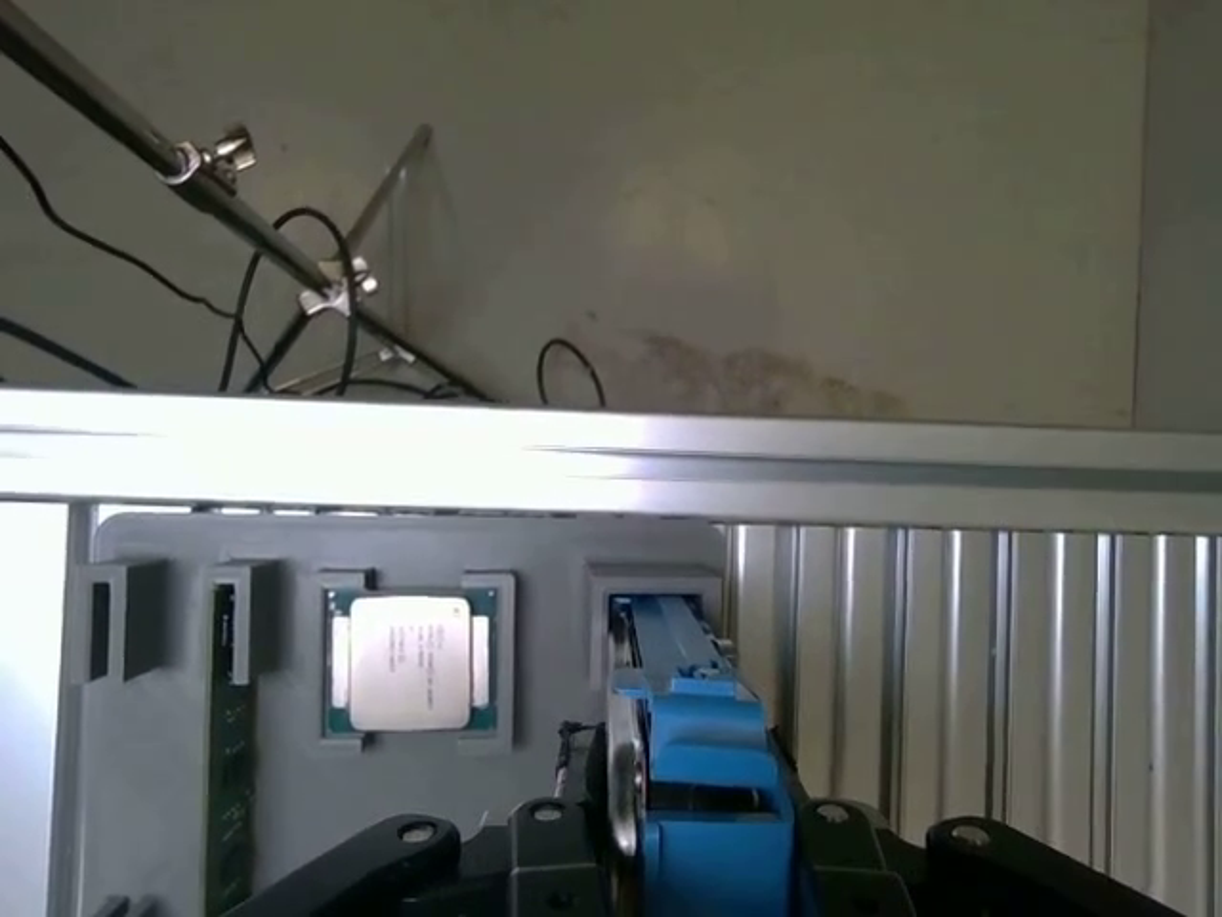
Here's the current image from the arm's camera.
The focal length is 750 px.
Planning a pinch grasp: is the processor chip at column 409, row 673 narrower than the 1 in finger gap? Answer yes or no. No
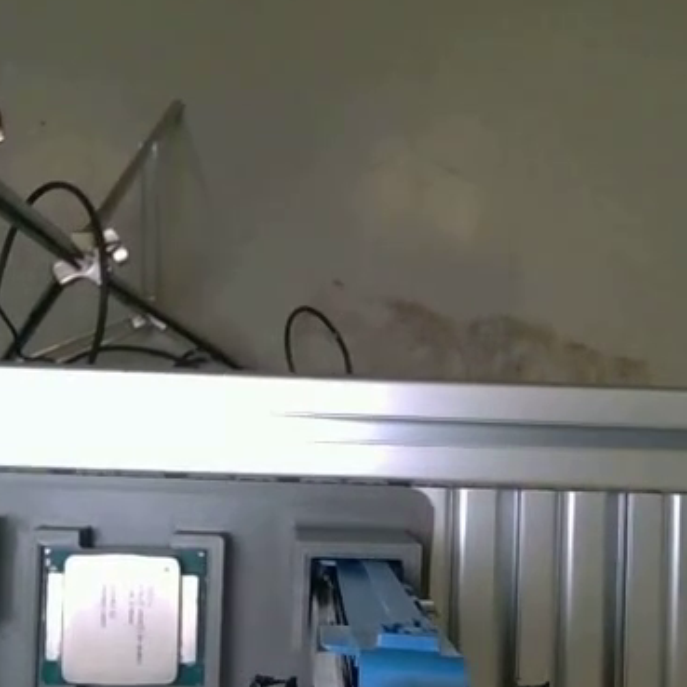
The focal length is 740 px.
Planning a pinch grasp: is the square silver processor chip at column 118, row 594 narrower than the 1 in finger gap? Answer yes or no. No
